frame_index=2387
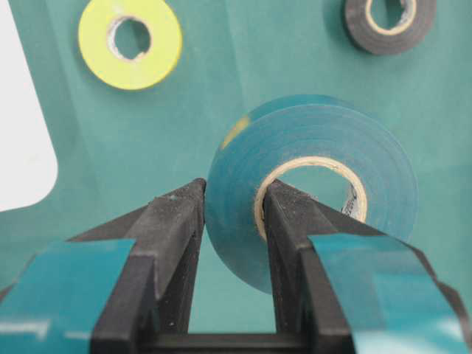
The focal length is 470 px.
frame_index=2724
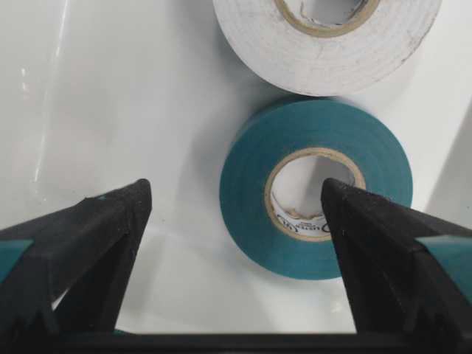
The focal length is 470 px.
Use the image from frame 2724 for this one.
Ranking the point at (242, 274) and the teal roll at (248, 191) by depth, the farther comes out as the point at (242, 274).
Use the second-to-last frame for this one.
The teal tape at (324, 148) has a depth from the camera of 0.145 m.
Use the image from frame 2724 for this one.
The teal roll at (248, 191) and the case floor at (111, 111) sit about 0.064 m from each other.
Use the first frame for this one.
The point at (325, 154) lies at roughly 0.146 m from the camera.
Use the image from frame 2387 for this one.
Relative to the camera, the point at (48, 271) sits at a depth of 0.081 m.
